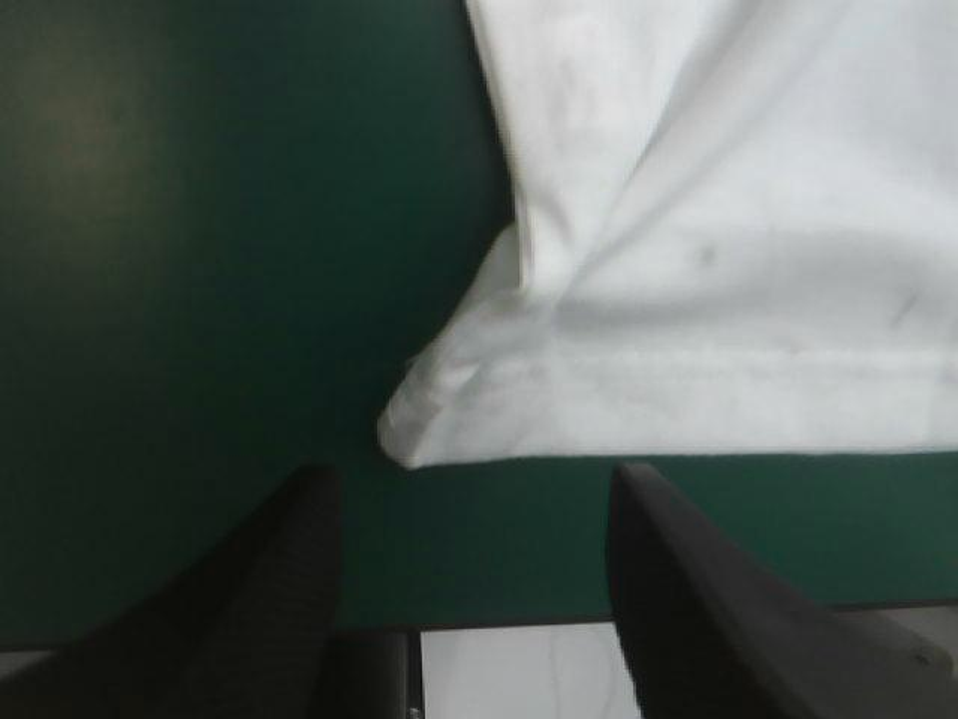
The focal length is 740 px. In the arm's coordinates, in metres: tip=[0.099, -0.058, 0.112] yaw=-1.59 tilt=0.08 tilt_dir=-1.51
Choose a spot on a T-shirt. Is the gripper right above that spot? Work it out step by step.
T-shirt: pixel (723, 270)
Going straight down, the gripper lands at: (464, 412)
Offset right in the picture ≈ 0.052 m
Offset up in the picture ≈ 0.029 m
Picture right, in the arm's axes = (cos(yaw), sin(yaw)) = (cos(-1.59), sin(-1.59)) = (-0.019, -1.000)
Picture up, in the arm's axes = (-sin(yaw), cos(yaw)) = (1.000, -0.019)
Move = offset right × picture right + offset up × picture up = 0.052 × (-0.019, -1.000) + 0.029 × (1.000, -0.019) = (0.028, -0.053) m
New position = tip + move = (0.099, -0.058) + (0.028, -0.053) = (0.127, -0.111) m
Length of the move = √(0.028² + (-0.053)²) = 0.060 m
Lined up (within 0.02 m)? 0.060 ≥ 0.02, so no
